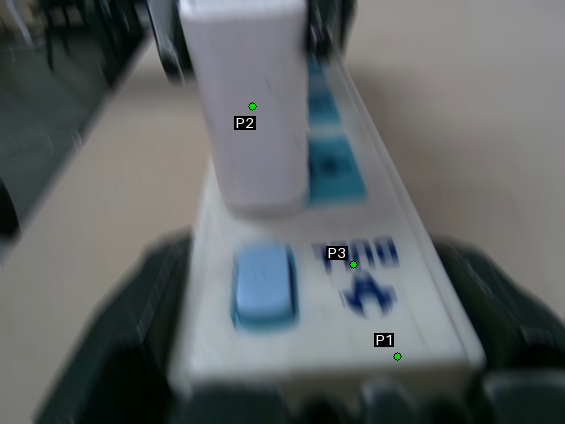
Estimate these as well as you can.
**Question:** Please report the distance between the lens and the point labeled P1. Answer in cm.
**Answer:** 6.0 cm

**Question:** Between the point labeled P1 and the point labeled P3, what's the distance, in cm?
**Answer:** 2.0 cm

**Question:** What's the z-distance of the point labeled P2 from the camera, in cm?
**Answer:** 7.2 cm

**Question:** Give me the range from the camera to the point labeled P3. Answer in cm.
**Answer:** 7.4 cm

